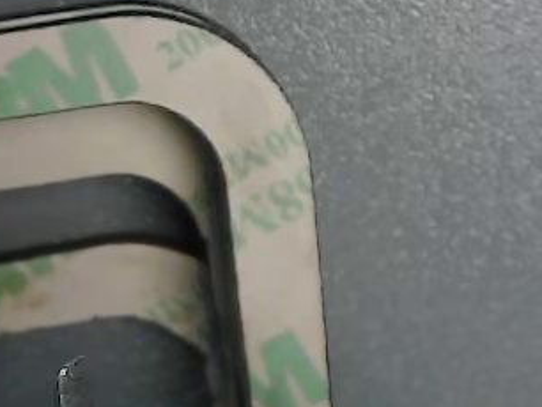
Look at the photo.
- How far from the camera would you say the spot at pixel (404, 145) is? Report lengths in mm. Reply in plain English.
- The spot at pixel (404, 145) has a depth from the camera of 178 millimeters.
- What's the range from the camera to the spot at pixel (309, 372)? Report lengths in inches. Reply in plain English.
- The camera sees the spot at pixel (309, 372) at a depth of 6.3 inches.
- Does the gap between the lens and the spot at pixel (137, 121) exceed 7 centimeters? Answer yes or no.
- Yes.
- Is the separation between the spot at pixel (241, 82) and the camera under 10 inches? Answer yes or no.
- Yes.
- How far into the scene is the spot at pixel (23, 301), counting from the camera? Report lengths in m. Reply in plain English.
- The spot at pixel (23, 301) sits 0.175 meters from the camera.
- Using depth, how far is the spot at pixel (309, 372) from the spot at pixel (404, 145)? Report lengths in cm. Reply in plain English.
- The straight-line distance between the spot at pixel (309, 372) and the spot at pixel (404, 145) is 3.8 centimeters.
